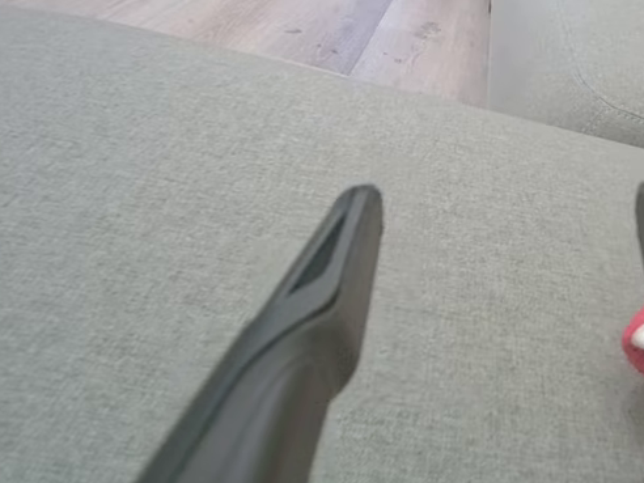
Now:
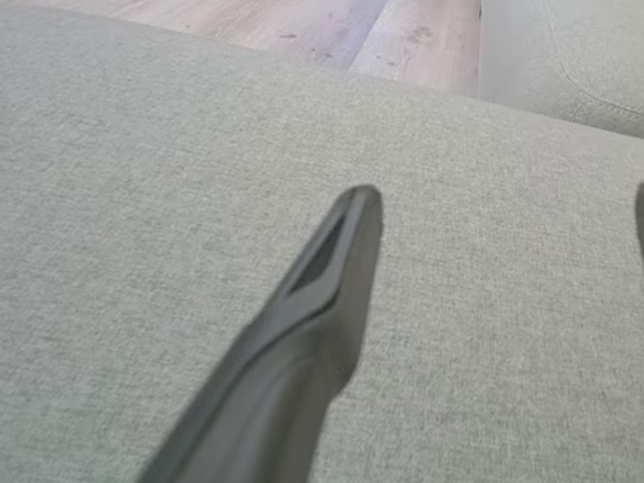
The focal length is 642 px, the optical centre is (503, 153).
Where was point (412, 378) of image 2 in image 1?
[423, 467]
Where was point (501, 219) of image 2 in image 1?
[522, 258]
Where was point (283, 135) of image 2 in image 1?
[279, 159]
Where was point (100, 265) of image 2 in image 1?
[61, 325]
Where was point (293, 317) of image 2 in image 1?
on the gripper
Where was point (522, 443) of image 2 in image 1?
out of view
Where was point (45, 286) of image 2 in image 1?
out of view
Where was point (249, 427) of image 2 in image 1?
on the gripper
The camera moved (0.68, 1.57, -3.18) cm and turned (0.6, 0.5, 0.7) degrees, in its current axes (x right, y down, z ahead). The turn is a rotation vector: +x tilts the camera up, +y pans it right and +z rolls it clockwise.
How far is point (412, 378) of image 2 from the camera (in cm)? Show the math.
In image 1: (423, 467)
Lens distortion: small
With the camera's turn undone = (423, 467) rotated by (-0.6, -0.5, -0.7) degrees = (421, 477)
Shift in y = 477 - 378 = 99 px
Pixels from centre = 477 - 153 = 324 px
Depth = (focal length * move down - pixels from centre * move ahead) / shift = (642 * 1.57 - 324 * (-3.18)) / 99 = (1007.94 - (-1030.32)) / 99 = 2038.26 / 99 = 20.6 cm
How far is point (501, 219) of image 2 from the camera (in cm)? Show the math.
In image 1: (522, 258)
Lens distortion: small
With the camera's turn undone = (522, 258) rotated by (-0.6, -0.5, -0.7) degrees = (518, 265)
Shift in y = 265 - 219 = 46 px
Pixels from centre = 265 - 153 = 112 px
Depth = (focal length * move down - pixels from centre * move ahead) / shift = (642 * 1.57 - 112 * (-3.18)) / 46 = (1007.94 - (-356.16)) / 46 = 1364.1 / 46 = 29.7 cm
